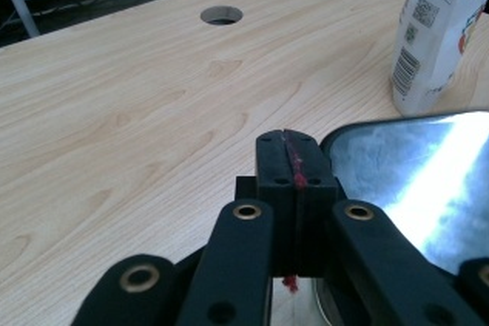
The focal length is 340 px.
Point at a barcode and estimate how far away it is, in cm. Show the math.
Location: (408, 67)
Endpoints: (398, 90), (411, 55)
Size in the image = √((411 - 398)² + (90 - 55)²) = 37 px
True size ≈ 2.9 cm
Distance = focal length · true size / size in the image = 340 · 2.9 / 37 = 26.6 cm
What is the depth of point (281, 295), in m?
0.17
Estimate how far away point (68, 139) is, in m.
0.25
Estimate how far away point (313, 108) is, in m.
0.28
